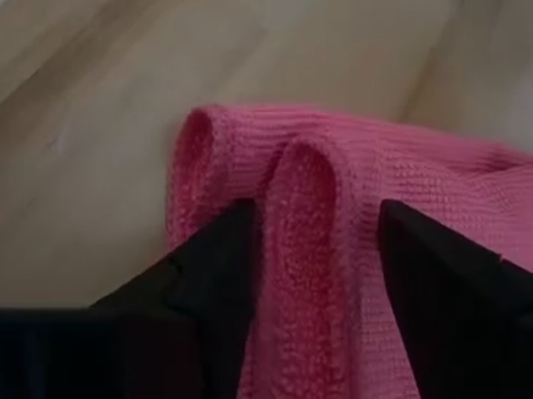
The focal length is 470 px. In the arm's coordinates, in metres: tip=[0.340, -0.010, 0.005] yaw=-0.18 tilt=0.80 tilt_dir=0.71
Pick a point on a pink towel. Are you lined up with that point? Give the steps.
Pink towel: at (309, 193)
Where the gripper would land, going straight down: (327, 226)
Offset right in the picture: about -0.007 m
Offset up in the picture: about 0.007 m
Picture right, in the arm's axes = (cos(yaw), sin(yaw)) = (cos(-0.18), sin(-0.18)) = (0.984, -0.179)
Picture up, in the arm's axes = (-sin(yaw), cos(yaw)) = (0.179, 0.984)
Move = offset right * picture right + offset up * picture up = -0.007 * (0.984, -0.179) + 0.007 * (0.179, 0.984) = (-0.006, 0.008) m
Target = tip + move = (0.340, -0.010) + (-0.006, 0.008) = (0.334, -0.002) m
Distance to move = sqrt((-0.006)^2 + 0.008^2) = 0.010 m
Lined up (within 0.02 m)? 0.010 < 0.02, so yes
